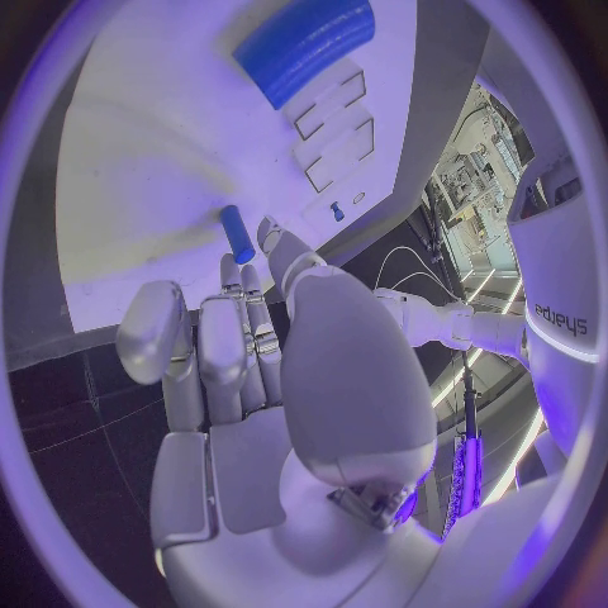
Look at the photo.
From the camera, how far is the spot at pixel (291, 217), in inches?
7.9 in
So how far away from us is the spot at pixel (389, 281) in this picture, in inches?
25.7 in
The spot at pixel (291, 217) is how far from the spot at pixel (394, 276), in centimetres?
61.0 cm
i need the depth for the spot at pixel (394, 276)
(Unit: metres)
0.649 m
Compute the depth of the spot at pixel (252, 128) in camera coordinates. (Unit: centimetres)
8.7 cm
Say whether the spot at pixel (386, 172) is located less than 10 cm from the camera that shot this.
no
